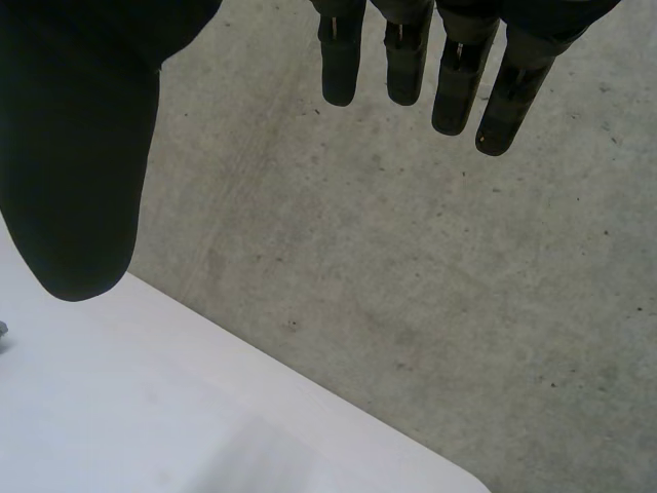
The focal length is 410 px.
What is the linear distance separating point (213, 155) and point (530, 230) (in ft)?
1.824

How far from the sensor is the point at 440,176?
66.5 centimetres

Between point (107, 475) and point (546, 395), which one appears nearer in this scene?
point (107, 475)

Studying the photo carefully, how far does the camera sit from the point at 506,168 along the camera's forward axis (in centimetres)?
64.7

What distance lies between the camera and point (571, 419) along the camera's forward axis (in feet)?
2.211

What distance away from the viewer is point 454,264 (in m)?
0.677

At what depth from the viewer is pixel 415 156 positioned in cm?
66.9

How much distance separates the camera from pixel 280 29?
0.683 m

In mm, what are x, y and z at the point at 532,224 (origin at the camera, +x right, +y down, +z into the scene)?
(335, -30, 650)

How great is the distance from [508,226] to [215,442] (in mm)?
535

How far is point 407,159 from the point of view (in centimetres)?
67.2

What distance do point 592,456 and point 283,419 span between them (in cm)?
52.9

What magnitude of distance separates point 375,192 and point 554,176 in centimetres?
28.4

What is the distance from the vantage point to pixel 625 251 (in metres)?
0.631

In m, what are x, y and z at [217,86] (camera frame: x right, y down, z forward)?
(-0.190, -0.276, 0.712)

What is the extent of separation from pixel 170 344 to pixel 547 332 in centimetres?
60.7

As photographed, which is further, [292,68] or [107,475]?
[292,68]

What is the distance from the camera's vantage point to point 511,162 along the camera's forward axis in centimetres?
64.5

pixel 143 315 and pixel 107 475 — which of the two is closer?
pixel 107 475

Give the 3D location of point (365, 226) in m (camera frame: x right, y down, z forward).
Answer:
(0.070, -0.029, 0.696)

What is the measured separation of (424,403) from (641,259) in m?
0.419
